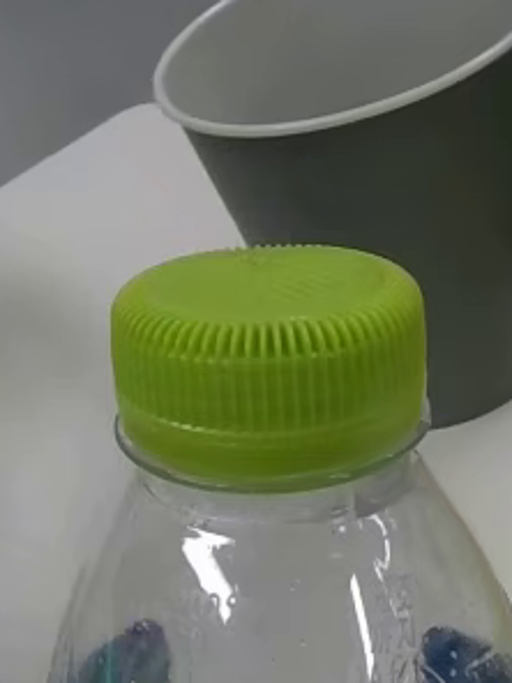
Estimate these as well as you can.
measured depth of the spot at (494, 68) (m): 0.391
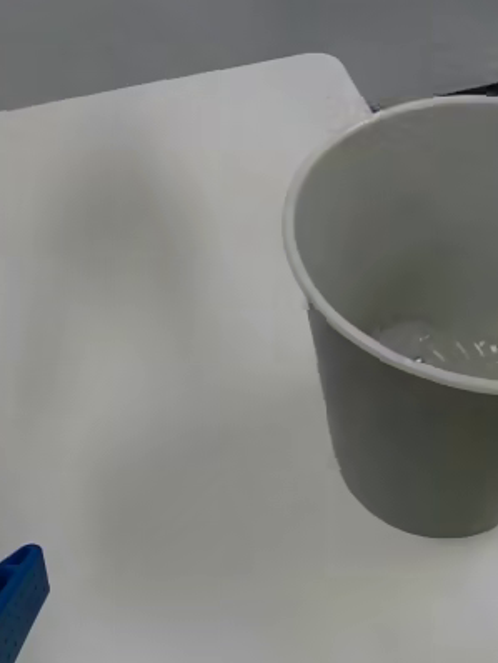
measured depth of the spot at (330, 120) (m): 0.765
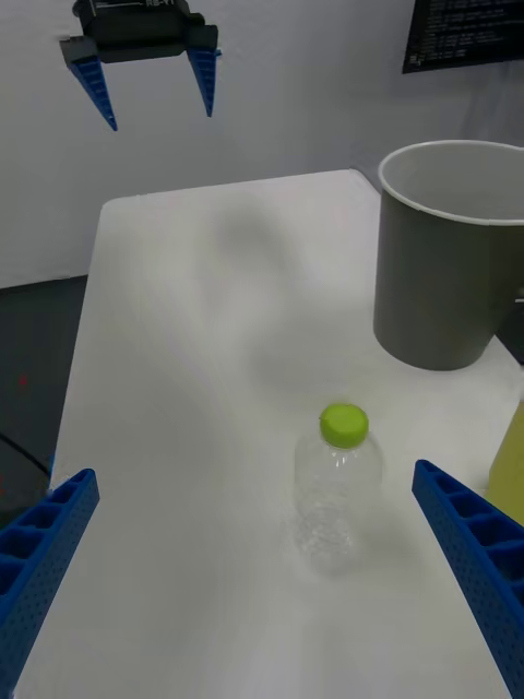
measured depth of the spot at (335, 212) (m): 0.881
